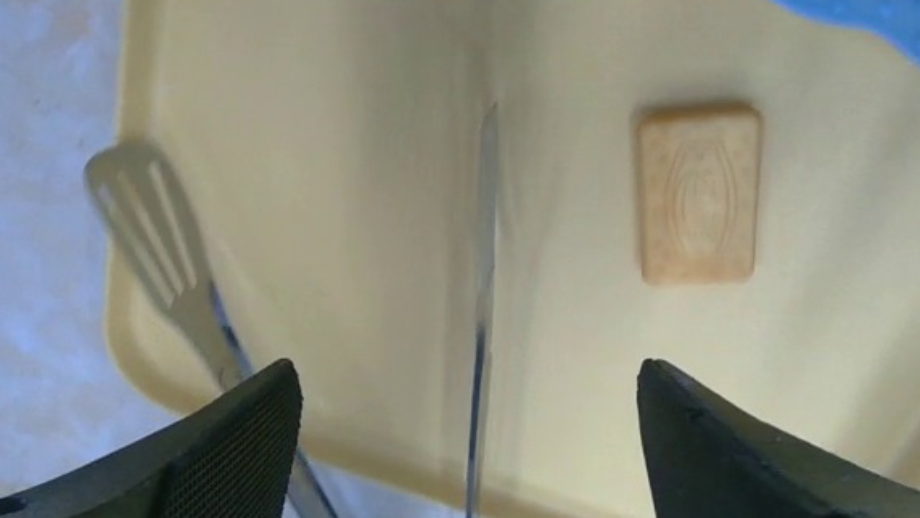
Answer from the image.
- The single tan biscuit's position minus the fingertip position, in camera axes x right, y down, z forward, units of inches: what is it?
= (2.9, -1.9, 2.7)
